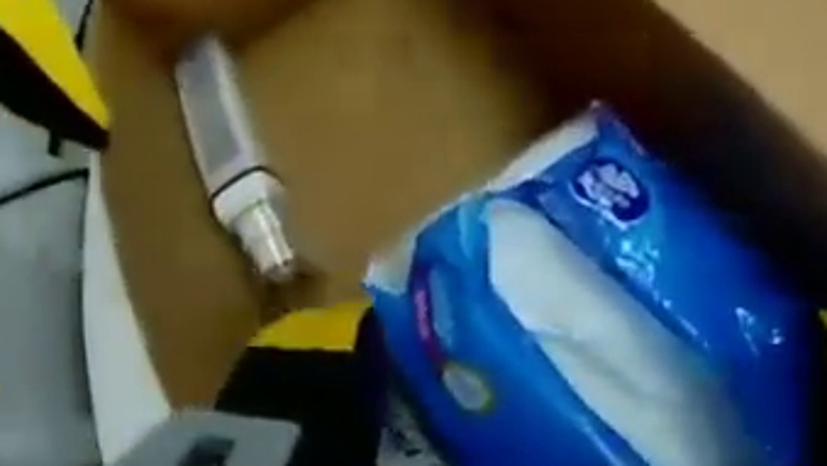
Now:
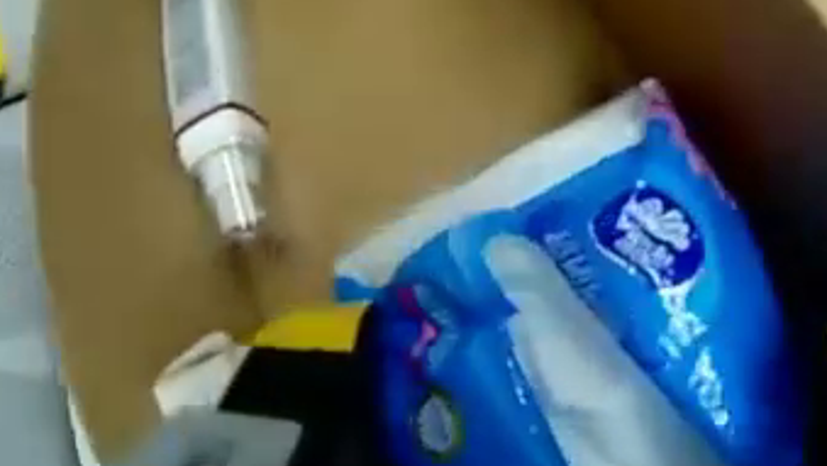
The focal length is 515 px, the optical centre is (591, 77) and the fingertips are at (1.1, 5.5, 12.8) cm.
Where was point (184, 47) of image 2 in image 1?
[207, 125]
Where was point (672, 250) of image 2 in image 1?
[627, 197]
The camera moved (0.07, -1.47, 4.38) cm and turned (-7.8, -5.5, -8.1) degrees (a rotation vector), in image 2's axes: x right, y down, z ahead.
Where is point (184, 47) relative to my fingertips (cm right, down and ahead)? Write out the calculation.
In image 1: (207, 125)
Lens distortion: too large to triangulate
Depth ≈ 13.3 cm
Right of the camera ≈ -13.7 cm
Down from the camera ≈ -1.0 cm
Offset = (right, down, depth) − fingertips = (-13.7, -1.0, 13.3) − (1.1, 5.5, 12.8) = (-14.8, -6.5, 0.5) cm
Between the fingers? no
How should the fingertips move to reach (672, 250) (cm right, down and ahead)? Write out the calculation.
In image 1: (627, 197)
Lens distortion: small
With the camera's turn undone = (627, 197) rotated by (7.8, 5.5, 8.1) degrees = (663, 133)
Disparity in y = 133 − 250 = -117 px
Pixels from centre = 133 − 77 = 56 px
Depth = (focal length × move down − pixels from centre × move ahead) / disparity = (515 × (-1.47) − 56 × 4.38) / (-117) = (-757.05 − 245.28) / (-117) = -1002.33 / (-117) = 8.6 cm
Right of the camera = (x − centre x) × depth / focal length = (672 − 591) × 8.6 / 515 = 1.4 cm
Down from the camera = (y − centre y) × depth / focal length = (250 − 77) × 8.6 / 515 = 2.9 cm
Offset = (right, down, depth) − fingertips = (1.4, 2.9, 8.6) − (1.1, 5.5, 12.8) = (0.3, -2.6, -4.2) cm
Between the fingers? no
